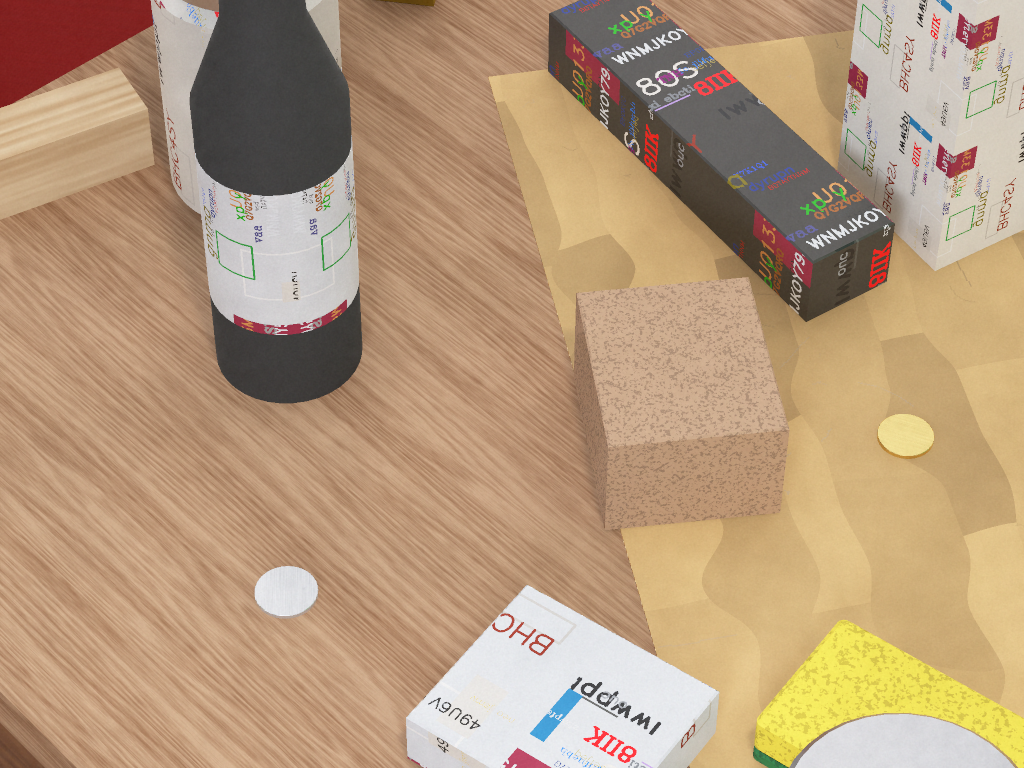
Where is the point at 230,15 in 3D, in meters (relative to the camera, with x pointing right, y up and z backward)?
(-0.101, 0.133, -1.011)

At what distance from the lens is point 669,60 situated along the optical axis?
4.018 ft

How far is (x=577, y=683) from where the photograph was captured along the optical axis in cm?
100.7

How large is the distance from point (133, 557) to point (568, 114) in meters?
0.31

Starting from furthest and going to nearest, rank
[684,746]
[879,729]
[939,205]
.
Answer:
[939,205] → [684,746] → [879,729]

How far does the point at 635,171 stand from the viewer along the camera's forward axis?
1.23m

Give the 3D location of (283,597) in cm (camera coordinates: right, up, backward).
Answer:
(-8.7, -8.1, -106.5)

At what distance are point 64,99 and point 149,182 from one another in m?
0.05

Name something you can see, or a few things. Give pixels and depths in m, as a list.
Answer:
- box (722, 152): 1.185 m

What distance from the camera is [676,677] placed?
3.310 feet

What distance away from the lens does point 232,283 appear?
109.3 cm

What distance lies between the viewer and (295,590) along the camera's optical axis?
3.502 feet

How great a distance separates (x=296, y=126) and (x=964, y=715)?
32.2 cm

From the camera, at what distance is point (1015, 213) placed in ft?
3.91

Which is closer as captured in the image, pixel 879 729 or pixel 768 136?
pixel 879 729

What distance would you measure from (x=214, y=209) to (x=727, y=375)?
0.21m

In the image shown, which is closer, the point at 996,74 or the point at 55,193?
the point at 996,74

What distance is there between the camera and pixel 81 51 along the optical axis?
2.40 m
